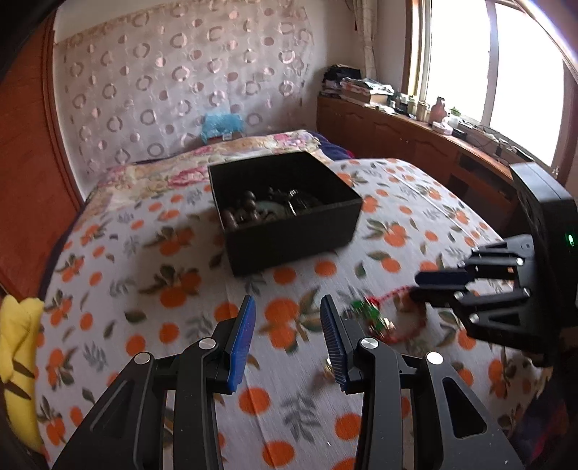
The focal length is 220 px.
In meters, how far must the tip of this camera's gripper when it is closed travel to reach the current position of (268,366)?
0.053

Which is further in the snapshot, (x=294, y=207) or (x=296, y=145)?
(x=296, y=145)

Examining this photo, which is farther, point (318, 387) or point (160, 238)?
point (160, 238)

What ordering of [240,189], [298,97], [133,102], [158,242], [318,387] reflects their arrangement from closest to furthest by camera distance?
[318,387] < [158,242] < [240,189] < [133,102] < [298,97]

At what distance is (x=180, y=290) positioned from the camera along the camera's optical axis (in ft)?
0.599

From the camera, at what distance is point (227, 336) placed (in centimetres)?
8.3

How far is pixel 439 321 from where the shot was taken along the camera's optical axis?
0.534 feet

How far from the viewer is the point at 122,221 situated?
0.833 ft

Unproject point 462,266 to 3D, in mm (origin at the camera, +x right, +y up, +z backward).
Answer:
(161, -19, -158)

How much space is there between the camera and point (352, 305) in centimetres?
17.7

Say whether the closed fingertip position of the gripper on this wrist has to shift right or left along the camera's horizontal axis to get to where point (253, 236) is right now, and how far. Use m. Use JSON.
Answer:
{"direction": "left", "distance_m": 0.026}

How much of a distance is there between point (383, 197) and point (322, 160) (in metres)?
0.891

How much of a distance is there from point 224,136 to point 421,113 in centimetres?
158.4

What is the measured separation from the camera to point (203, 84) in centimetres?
141.1

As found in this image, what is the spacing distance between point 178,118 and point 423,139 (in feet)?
6.194

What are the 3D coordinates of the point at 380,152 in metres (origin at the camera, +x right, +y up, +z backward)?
(0.691, 0.705, -1.461)

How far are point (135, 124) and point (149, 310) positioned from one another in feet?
6.501

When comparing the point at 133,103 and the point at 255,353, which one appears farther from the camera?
the point at 133,103

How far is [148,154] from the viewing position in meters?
1.578

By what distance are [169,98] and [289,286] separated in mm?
1979

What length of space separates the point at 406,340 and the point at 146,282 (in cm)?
24.4

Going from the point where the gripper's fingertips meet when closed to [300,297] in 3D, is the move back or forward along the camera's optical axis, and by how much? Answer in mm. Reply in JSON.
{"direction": "forward", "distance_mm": 54}

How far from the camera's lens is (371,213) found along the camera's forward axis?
0.897 ft

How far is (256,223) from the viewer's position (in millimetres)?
163

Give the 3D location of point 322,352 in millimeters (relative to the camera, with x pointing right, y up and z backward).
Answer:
(25, -78, -149)

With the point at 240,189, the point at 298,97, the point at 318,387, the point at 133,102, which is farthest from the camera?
the point at 298,97

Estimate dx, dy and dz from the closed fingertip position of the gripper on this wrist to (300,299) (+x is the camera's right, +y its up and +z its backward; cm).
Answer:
(1.0, -1.0, -5.3)
